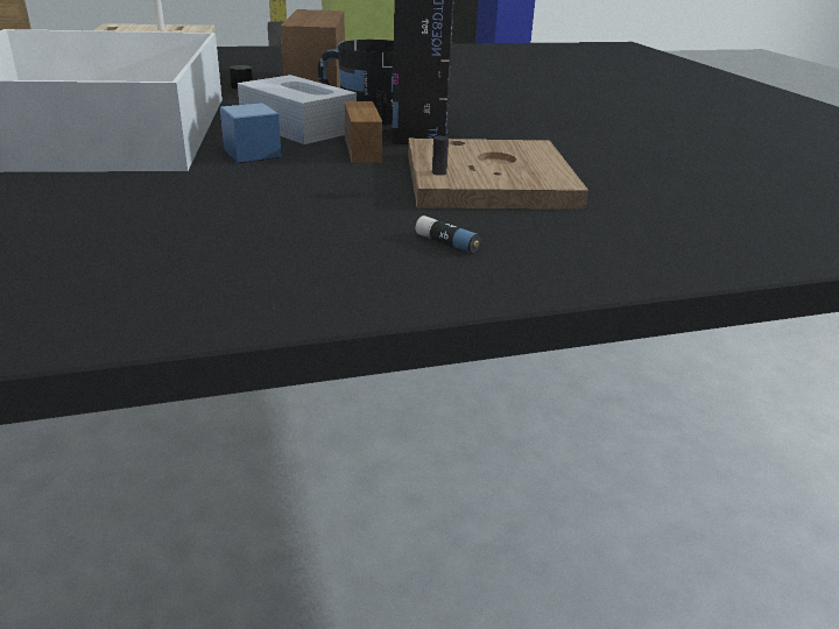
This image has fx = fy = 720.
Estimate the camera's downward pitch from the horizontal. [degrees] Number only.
30
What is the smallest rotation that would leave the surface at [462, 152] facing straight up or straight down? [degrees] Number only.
3
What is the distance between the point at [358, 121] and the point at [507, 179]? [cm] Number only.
15.9
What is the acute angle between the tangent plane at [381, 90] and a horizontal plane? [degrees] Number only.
86
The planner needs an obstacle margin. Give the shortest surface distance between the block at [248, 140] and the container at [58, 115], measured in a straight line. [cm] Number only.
2.5
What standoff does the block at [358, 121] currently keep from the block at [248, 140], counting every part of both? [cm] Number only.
6.6
